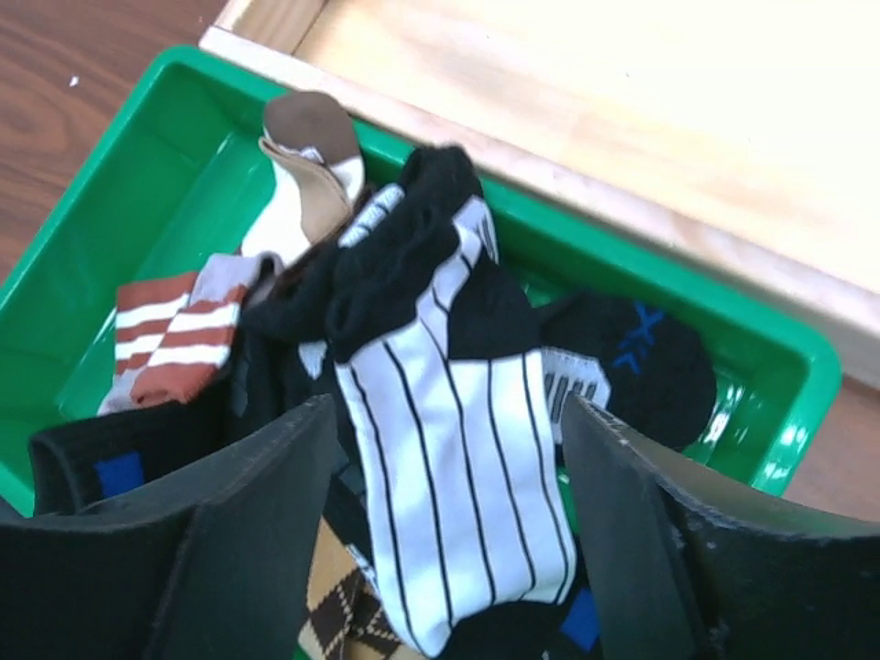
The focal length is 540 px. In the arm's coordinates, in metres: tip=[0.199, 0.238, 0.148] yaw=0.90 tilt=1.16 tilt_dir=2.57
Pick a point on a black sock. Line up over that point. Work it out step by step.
Black sock: at (615, 351)
Where the gripper would land: (478, 424)
Offset right in the image: about 0.055 m
Offset up in the image: about 0.037 m
Image right, in the arm's axes = (cos(yaw), sin(yaw)) = (cos(0.90), sin(0.90)) = (0.622, 0.783)
Image up, in the arm's axes = (-sin(yaw), cos(yaw)) = (-0.783, 0.622)
Move = offset right * image right + offset up * image up = 0.055 * (0.622, 0.783) + 0.037 * (-0.783, 0.622) = (0.005, 0.066) m
Goal = tip + move = (0.199, 0.238) + (0.005, 0.066) = (0.204, 0.304) m
Length of the move = sqrt(0.005^2 + 0.066^2) = 0.066 m
Lined up already (within 0.02 m)? 0.066 >= 0.02, so no
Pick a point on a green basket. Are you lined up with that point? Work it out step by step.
Green basket: at (172, 186)
Where the gripper would land: (478, 424)
Offset right in the image: about -0.201 m
Offset up in the image: about 0.157 m
Image right, in the arm's axes = (cos(yaw), sin(yaw)) = (cos(0.90), sin(0.90)) = (0.622, 0.783)
Image up, in the arm's axes = (-sin(yaw), cos(yaw)) = (-0.783, 0.622)
Move = offset right * image right + offset up * image up = -0.201 * (0.622, 0.783) + 0.157 * (-0.783, 0.622) = (-0.248, -0.060) m
Goal = tip + move = (0.199, 0.238) + (-0.248, -0.060) = (-0.049, 0.178) m
Length of the move = sqrt((-0.248)^2 + (-0.060)^2) = 0.255 m
Lined up (within 0.02 m)? 0.255 >= 0.02, so no
